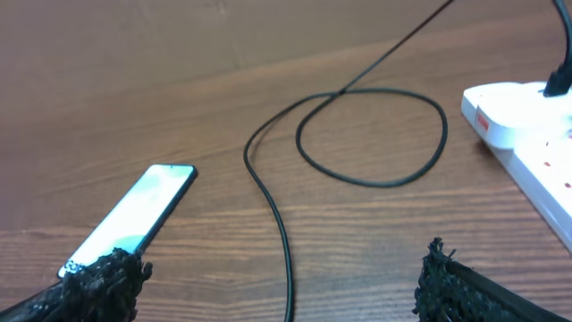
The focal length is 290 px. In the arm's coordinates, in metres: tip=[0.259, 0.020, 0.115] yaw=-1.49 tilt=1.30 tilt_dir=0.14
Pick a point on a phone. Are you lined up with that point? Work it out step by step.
Phone: pixel (128, 228)
Spot straight below the gripper: below the image
Gap right in the image: about -0.195 m
Gap up in the image: about 0.132 m
Image right, in the arm's axes = (cos(yaw), sin(yaw)) = (cos(-1.49), sin(-1.49)) = (0.081, -0.997)
Image up, in the arm's axes = (-sin(yaw), cos(yaw)) = (0.997, 0.081)
Move = gap right * image right + gap up * image up = -0.195 * (0.081, -0.997) + 0.132 * (0.997, 0.081) = (0.116, 0.205) m
Goal = tip + move = (0.259, 0.020) + (0.116, 0.205) = (0.375, 0.225) m
Length of the move = sqrt(0.116^2 + 0.205^2) = 0.236 m
Lined up (within 0.02 m)? 0.236 >= 0.02, so no
